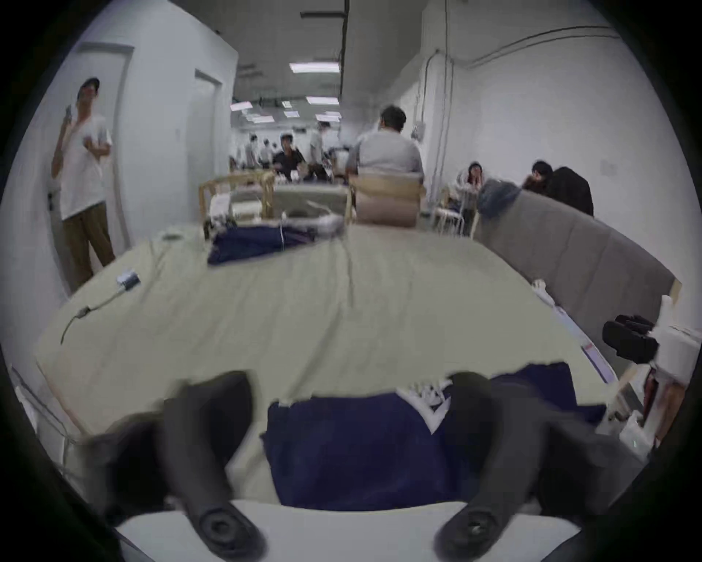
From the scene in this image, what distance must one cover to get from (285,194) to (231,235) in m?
1.49

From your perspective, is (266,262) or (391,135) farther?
(391,135)

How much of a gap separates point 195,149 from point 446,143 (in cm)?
403.6

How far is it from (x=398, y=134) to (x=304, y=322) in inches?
55.40

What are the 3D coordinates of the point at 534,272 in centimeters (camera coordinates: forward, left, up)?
(68.6, -81.1, 4.4)

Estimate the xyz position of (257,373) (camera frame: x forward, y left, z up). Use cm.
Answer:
(29.7, 15.4, -15.0)

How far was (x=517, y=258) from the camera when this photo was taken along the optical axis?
79.2 cm

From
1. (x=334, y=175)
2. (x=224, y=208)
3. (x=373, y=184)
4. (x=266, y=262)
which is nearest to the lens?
(x=266, y=262)

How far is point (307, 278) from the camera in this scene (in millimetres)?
566

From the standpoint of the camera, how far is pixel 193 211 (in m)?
2.27

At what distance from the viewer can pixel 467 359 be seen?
0.36m

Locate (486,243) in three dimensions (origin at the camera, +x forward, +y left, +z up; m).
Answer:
(1.037, -0.784, 0.223)

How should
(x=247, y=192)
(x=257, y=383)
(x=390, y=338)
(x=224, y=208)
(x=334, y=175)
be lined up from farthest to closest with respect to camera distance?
(x=334, y=175), (x=247, y=192), (x=224, y=208), (x=390, y=338), (x=257, y=383)

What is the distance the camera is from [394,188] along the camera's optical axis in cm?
115.2

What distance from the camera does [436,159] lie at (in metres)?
3.13

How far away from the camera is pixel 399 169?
3.901 feet

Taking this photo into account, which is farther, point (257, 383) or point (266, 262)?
point (266, 262)

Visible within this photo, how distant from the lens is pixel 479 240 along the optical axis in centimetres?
109.2

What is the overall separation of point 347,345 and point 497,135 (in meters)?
3.51

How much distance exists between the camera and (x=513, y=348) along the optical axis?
1.261 ft

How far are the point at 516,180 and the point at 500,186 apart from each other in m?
1.85

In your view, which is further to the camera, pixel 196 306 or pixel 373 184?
pixel 373 184

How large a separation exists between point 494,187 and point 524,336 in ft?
2.81
